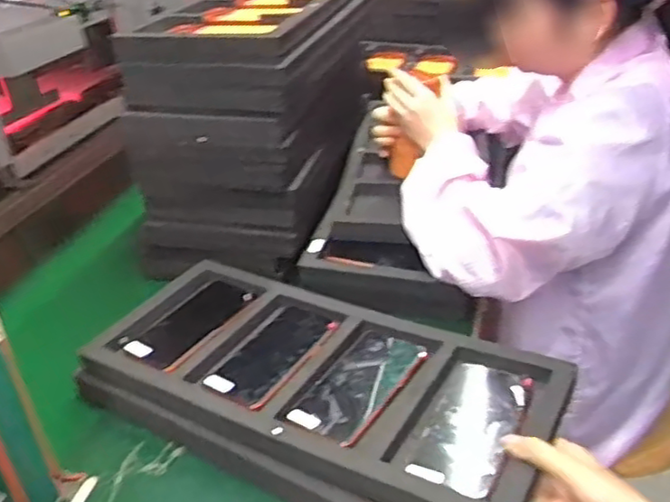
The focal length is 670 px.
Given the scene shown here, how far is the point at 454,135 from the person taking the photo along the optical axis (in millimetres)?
933

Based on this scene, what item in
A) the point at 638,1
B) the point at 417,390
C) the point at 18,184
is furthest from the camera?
the point at 18,184

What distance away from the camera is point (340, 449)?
23.96 inches

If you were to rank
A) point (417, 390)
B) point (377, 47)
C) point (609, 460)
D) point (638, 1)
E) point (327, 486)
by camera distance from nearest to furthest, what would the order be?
1. point (327, 486)
2. point (417, 390)
3. point (638, 1)
4. point (609, 460)
5. point (377, 47)

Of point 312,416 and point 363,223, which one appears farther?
point 363,223

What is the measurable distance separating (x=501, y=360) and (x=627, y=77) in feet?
1.271

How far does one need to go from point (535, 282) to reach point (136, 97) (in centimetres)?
56.2

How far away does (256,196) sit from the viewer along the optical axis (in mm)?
873

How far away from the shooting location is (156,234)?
0.941 metres

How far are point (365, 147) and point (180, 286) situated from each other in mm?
428

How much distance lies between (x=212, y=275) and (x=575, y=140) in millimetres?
478

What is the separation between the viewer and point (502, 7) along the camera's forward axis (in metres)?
0.969

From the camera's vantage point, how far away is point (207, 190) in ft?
2.923

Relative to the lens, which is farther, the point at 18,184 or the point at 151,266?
the point at 18,184

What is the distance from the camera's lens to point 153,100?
2.844 ft

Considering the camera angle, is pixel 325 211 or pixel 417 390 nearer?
pixel 417 390

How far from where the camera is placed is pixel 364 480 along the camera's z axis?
1.912 ft

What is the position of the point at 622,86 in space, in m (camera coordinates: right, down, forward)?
(0.339, -0.195, 0.802)

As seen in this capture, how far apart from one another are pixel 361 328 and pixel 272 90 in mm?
300

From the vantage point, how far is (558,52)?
0.894 meters

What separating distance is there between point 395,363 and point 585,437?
1.610 ft

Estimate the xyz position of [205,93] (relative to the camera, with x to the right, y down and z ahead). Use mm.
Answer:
(-163, -199, 840)

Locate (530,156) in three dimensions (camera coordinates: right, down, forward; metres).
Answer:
(0.234, -0.113, 0.812)
